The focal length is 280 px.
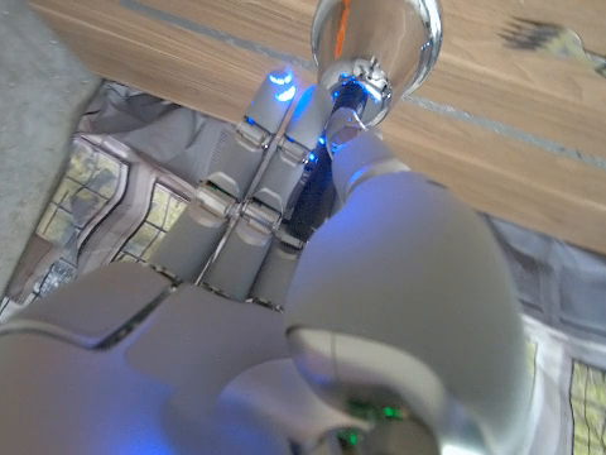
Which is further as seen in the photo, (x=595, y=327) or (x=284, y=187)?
(x=595, y=327)

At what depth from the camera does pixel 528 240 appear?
68.8 centimetres

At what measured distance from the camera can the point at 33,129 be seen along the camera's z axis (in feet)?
1.764

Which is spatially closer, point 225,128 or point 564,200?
point 564,200

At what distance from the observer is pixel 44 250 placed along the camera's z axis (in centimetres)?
56.0

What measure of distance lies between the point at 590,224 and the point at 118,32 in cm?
92.3

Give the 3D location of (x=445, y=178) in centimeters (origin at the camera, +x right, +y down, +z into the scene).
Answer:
(28.3, -8.9, 58.6)

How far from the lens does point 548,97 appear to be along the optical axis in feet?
1.135

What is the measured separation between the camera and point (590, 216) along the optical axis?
55.7cm

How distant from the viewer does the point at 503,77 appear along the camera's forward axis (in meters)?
0.338

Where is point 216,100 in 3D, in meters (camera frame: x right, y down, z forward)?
(-0.180, -0.241, 0.576)

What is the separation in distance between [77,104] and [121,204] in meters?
0.253

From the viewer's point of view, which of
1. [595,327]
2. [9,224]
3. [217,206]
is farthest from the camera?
[595,327]

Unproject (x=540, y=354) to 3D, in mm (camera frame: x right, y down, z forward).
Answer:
(490, 244, 605)

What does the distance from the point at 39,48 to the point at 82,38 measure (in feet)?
0.282

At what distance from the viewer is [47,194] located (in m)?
0.598

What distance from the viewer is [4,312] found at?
1.791 feet

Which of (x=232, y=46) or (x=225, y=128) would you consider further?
(x=225, y=128)

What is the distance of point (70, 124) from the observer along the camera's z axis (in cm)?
61.1

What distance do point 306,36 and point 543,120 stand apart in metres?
0.315

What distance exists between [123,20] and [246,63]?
0.675 feet

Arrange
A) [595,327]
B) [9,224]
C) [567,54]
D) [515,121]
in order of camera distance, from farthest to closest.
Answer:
[595,327], [9,224], [515,121], [567,54]

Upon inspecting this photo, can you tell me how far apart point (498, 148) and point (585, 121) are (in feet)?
0.330
